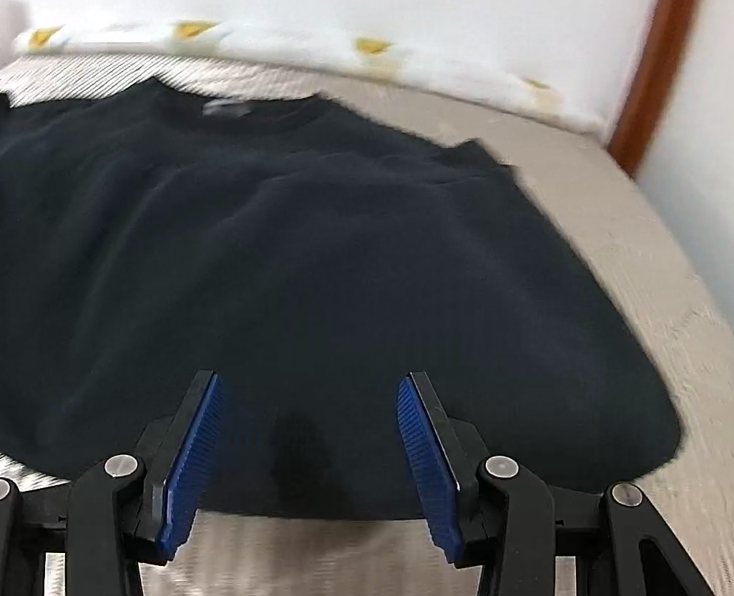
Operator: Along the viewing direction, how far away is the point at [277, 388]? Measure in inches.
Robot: Roughly 7.2 in.
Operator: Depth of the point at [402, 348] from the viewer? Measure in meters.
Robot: Around 0.204 m.
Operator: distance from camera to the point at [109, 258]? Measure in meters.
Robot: Looks like 0.203 m.
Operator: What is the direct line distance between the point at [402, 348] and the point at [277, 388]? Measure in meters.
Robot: Roughly 0.060 m.
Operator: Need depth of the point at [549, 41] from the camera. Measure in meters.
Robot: It's roughly 0.543 m from the lens.
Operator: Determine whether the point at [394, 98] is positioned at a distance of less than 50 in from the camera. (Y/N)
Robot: Y.
